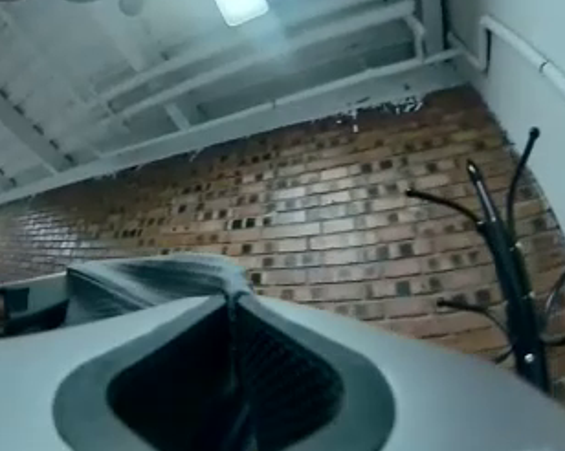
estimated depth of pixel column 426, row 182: 986mm
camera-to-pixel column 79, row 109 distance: 1779mm
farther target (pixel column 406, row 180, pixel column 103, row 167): pixel column 103, row 167
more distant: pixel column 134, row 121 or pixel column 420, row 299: pixel column 134, row 121
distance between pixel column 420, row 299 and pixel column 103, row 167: 2207mm
